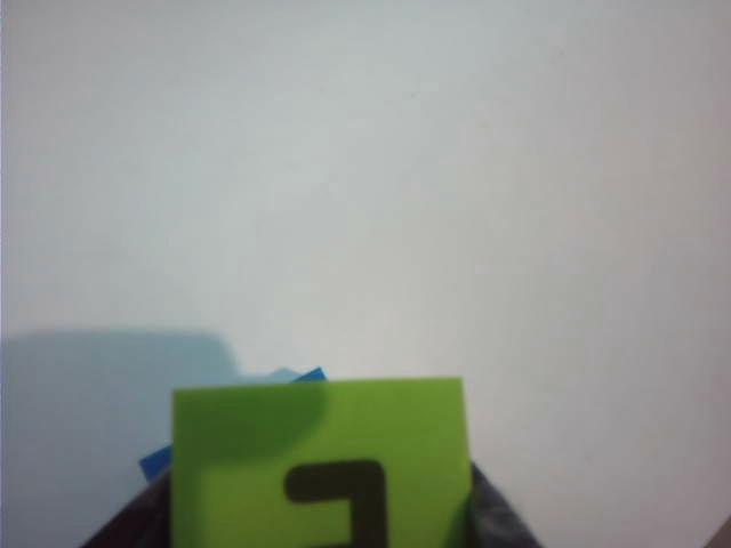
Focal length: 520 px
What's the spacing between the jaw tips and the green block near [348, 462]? roughly 1.5 centimetres
